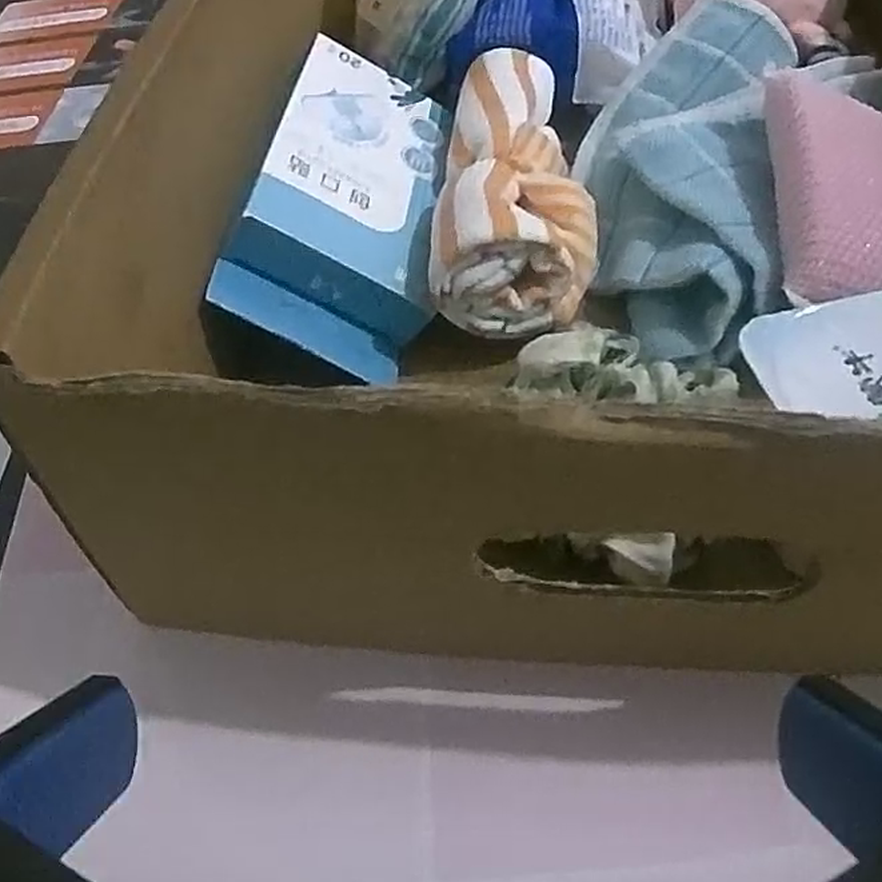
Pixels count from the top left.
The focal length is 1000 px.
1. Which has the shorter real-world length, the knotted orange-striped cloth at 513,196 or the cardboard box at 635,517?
knotted orange-striped cloth
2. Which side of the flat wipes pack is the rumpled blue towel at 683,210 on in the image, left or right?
left
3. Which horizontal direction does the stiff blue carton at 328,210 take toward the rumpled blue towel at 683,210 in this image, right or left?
right
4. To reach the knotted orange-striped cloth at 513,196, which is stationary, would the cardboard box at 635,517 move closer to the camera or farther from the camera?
farther
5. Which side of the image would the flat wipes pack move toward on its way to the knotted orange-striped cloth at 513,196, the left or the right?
left
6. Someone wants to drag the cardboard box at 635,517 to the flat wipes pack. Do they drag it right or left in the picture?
right
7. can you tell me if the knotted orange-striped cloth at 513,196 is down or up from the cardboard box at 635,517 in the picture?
up
